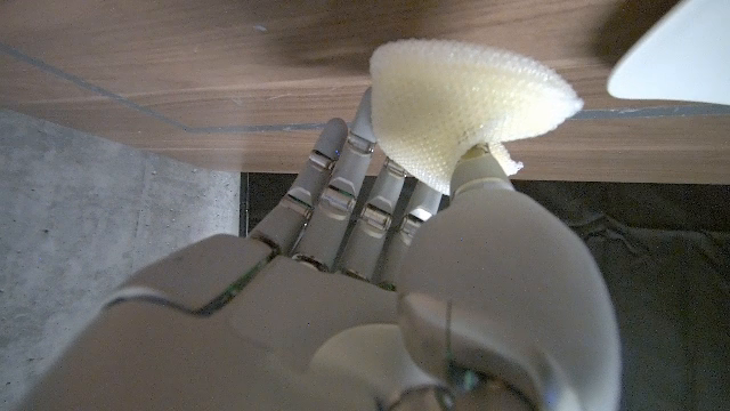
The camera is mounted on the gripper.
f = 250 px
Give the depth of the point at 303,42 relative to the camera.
It's about 0.170 m away.
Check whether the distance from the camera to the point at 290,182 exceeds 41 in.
no
